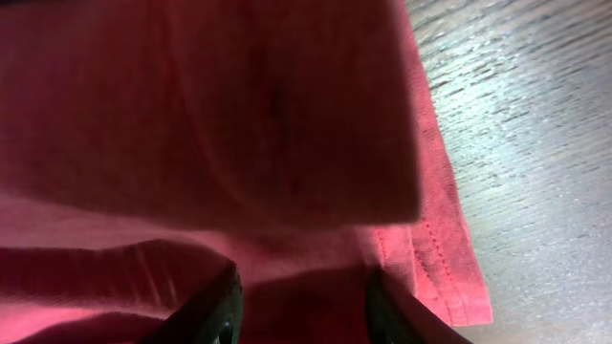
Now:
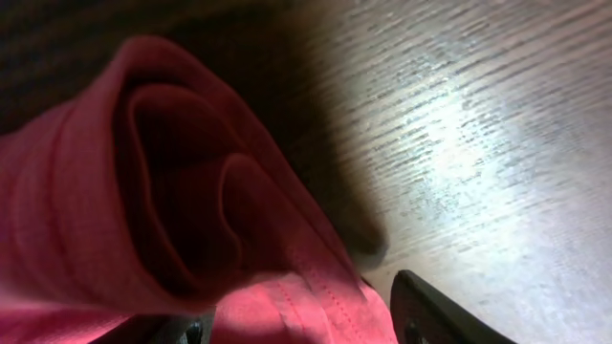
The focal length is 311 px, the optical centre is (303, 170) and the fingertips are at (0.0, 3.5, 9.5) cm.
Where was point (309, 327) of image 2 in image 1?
[392, 265]
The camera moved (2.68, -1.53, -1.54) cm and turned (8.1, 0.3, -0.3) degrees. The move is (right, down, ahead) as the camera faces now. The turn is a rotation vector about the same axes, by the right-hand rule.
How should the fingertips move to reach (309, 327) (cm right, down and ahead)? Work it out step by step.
Match in image 1: (392, 265)
Lens distortion: small
Corrected for the turn = (392, 265) rotated by (-8.1, -0.3, 0.3) degrees = (395, 316)
Disparity in x = 395 − 309 = 86 px
Pixels from centre = 395 − 303 = 92 px
Depth = (focal length × move right − pixels from centre × move ahead) ÷ disparity = (311 × 2.68 − 92 × (-1.54)) ÷ 86 = (833.48 − (-141.68)) ÷ 86 = 975.16 ÷ 86 = 11.3 cm
Right of the camera = (x − centre x) × depth ÷ focal length = (309 − 303) × 11.3 ÷ 311 = 0.2 cm
Down from the camera = (y − centre y) × depth ÷ focal length = (327 − 170) × 11.3 ÷ 311 = 5.7 cm
From the fingertips = (right, down, depth) − fingertips = (0.2, 5.7, 11.3) − (0.0, 3.5, 9.5) = (0.2, 2.2, 1.8) cm
Would the fingertips close on that exact spot? no
